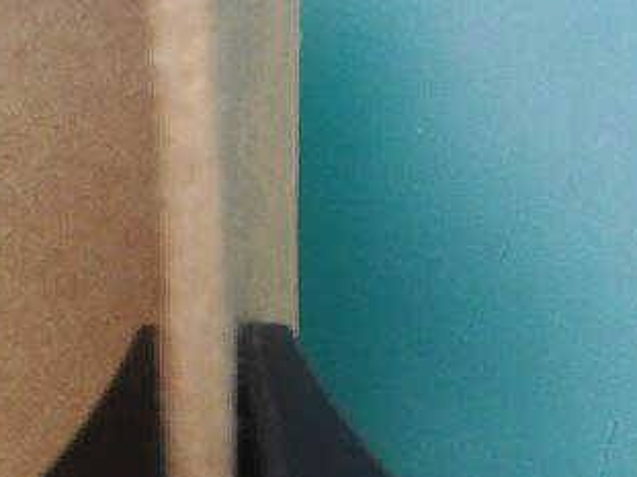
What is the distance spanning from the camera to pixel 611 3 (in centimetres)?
27.2

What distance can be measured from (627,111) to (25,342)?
0.559 feet

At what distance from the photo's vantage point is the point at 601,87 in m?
0.273

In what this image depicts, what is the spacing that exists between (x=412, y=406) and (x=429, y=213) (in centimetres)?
5.2

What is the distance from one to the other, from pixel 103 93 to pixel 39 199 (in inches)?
0.86

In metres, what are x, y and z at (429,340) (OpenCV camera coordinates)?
(0.029, 0.027, 0.281)

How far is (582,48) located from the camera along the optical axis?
27.4 centimetres

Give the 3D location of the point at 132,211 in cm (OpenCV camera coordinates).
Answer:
(-3.1, -0.4, 17.0)

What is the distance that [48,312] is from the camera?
0.574 ft

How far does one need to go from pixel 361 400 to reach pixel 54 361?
0.123m

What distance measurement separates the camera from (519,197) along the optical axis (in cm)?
27.7

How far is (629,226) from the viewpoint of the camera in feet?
0.897

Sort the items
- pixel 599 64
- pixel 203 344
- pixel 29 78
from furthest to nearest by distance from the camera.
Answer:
1. pixel 599 64
2. pixel 29 78
3. pixel 203 344

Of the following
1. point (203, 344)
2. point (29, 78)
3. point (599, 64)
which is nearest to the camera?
point (203, 344)

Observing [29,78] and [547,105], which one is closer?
[29,78]

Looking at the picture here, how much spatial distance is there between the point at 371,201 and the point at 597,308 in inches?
2.48

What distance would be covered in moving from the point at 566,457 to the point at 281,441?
198 millimetres

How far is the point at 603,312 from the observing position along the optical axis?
27.5 cm

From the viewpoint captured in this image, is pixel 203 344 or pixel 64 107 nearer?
pixel 203 344

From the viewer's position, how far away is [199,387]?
0.091 meters

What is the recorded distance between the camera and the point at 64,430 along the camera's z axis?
0.593ft

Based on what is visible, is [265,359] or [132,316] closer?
[265,359]

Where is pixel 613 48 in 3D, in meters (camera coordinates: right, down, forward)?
(0.077, -0.050, 0.272)
